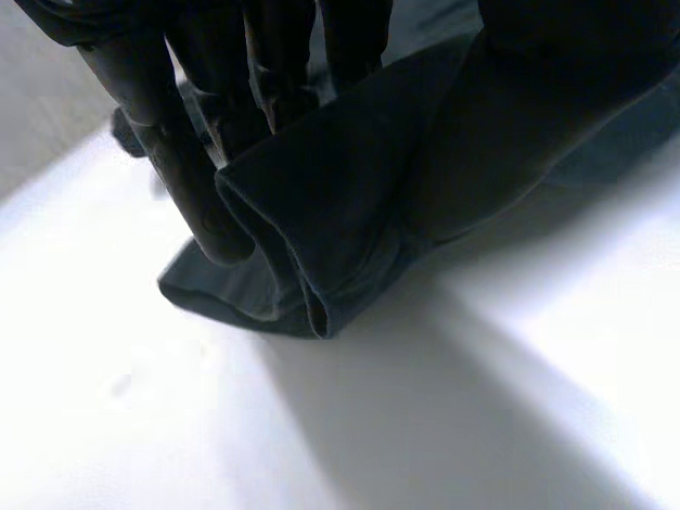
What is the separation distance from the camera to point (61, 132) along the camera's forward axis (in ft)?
2.149

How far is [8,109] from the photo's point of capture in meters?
0.611

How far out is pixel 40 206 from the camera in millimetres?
569

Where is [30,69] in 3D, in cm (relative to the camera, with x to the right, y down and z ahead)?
(-44.1, -26.4, 60.3)

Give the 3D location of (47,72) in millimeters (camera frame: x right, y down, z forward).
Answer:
(-425, -266, 614)

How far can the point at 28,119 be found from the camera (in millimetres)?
627

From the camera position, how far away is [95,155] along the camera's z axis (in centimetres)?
60.7

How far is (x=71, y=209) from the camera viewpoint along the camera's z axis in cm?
51.5

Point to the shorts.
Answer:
[350, 200]

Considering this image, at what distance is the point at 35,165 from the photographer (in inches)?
25.87

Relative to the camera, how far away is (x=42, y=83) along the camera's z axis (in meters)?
0.617
